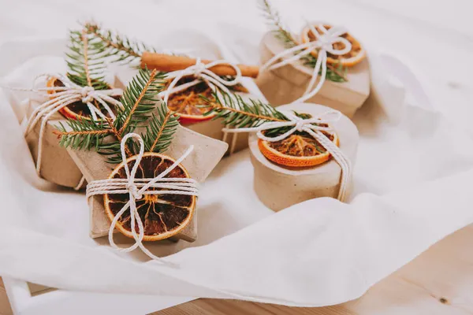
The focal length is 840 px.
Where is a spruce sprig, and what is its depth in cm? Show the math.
Location: (125, 123)
Opposite edges: (64, 146), (165, 104)
Span in pixels = √((165 - 64)² + (146 - 104)²) = 109 px
Actual span ≈ 7.1 cm
Distance = focal length × actual span / span in pixels = 840 × 7.1 / 109 = 54.7 cm
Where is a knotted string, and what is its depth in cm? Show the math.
Location: (139, 191)
Opposite edges: (109, 242), (190, 146)
Span in pixels = √((190 - 109)² + (242 - 146)²) = 126 px
Actual span ≈ 7.8 cm
Distance = focal length × actual span / span in pixels = 840 × 7.8 / 126 = 52.0 cm
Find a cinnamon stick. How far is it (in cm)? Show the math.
Location: (188, 61)
Opposite edges: (141, 58), (258, 72)
Span in pixels = √((258 - 141)² + (72 - 58)²) = 118 px
Actual span ≈ 9.1 cm
Distance = focal length × actual span / span in pixels = 840 × 9.1 / 118 = 64.8 cm
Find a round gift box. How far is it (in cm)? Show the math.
Location: (302, 179)
Opposite edges: (259, 198), (356, 128)
Span in pixels = √((356 - 259)² + (198 - 128)²) = 120 px
Actual span ≈ 8.5 cm
Distance = focal length × actual span / span in pixels = 840 × 8.5 / 120 = 59.5 cm
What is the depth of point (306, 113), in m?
0.626
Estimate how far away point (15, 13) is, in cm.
84.7
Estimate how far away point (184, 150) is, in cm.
56.4
